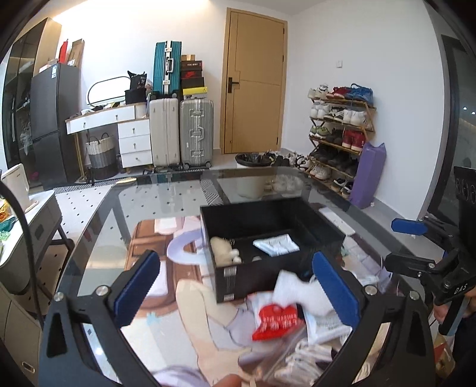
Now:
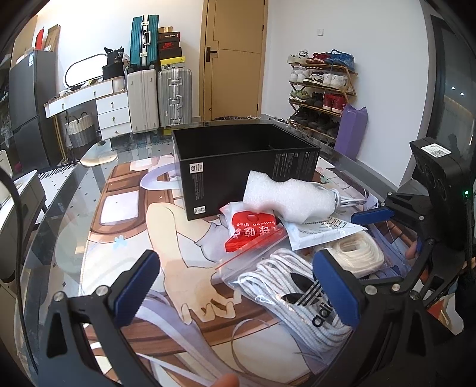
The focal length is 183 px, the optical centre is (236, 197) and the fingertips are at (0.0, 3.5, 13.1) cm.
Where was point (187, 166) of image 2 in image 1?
[222, 270]
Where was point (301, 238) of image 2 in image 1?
[317, 336]
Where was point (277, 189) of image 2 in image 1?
[303, 290]
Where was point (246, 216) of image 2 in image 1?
[271, 310]
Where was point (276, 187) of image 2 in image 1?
[303, 287]
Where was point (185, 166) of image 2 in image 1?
[219, 271]
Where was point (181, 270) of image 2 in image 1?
[213, 352]
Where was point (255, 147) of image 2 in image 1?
[281, 220]
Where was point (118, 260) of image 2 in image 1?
[152, 336]
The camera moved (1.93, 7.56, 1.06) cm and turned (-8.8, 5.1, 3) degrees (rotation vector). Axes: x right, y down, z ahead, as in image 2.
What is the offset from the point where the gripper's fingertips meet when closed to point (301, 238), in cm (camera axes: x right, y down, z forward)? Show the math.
Match in image 1: (317, 336)
Lens distortion: too large to triangulate
Estimated depth ≈ 15.4 cm
Right of the camera ≈ 5.8 cm
Down from the camera ≈ 3.7 cm
Offset = (right, down, depth) - fingertips = (5.8, 3.7, 15.4) - (0.0, 3.5, 13.1) = (5.8, 0.2, 2.3) cm
If I closed now, would that point be between the fingertips? no
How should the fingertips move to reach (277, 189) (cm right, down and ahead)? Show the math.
Match in image 1: (303, 290)
Lens distortion: too large to triangulate
Estimated depth ≈ 17.5 cm
Right of the camera = (x - centre x) · depth / focal length = (277 - 236) · 17.5 / 183 = 3.9 cm
Down from the camera = (y - centre y) · depth / focal length = (189 - 197) · 17.5 / 183 = -0.8 cm
Offset = (right, down, depth) - fingertips = (3.9, -0.8, 17.5) - (0.0, 3.5, 13.1) = (3.9, -4.3, 4.4) cm
If I closed now, would that point be between the fingertips? no
